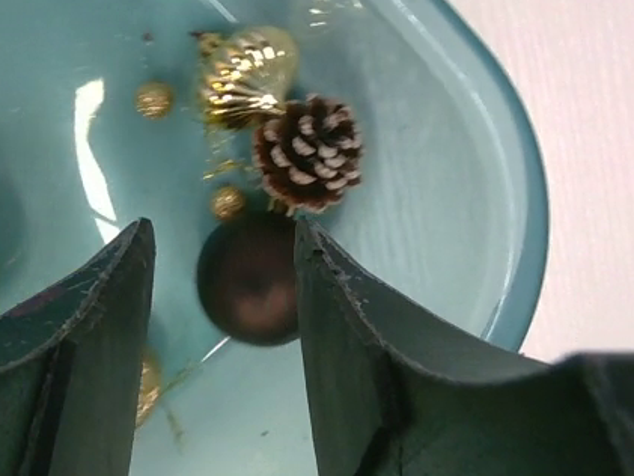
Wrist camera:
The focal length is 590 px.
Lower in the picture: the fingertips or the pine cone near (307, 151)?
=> The fingertips
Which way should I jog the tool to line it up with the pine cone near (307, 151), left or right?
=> right
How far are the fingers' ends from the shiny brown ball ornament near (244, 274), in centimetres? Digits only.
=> 5.1
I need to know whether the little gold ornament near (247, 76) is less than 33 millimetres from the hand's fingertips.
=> No
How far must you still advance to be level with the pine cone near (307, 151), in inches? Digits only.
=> 1.8
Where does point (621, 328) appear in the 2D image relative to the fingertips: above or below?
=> Below
